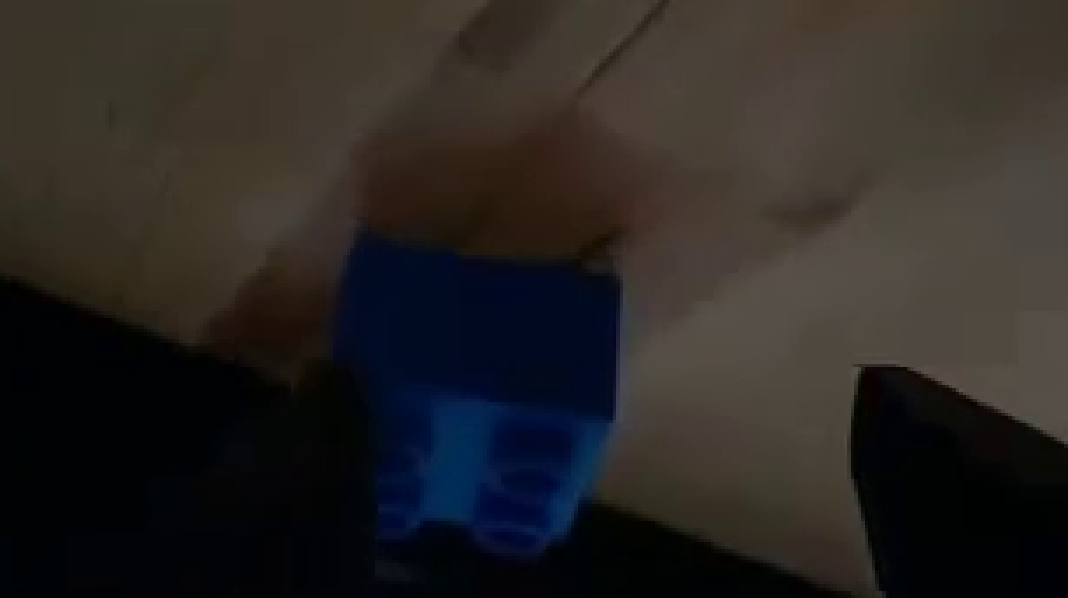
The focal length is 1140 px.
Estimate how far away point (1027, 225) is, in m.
0.12
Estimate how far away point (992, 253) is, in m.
0.13
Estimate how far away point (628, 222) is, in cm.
12.8
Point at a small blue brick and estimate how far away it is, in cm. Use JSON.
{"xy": [470, 337], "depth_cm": 12.6}
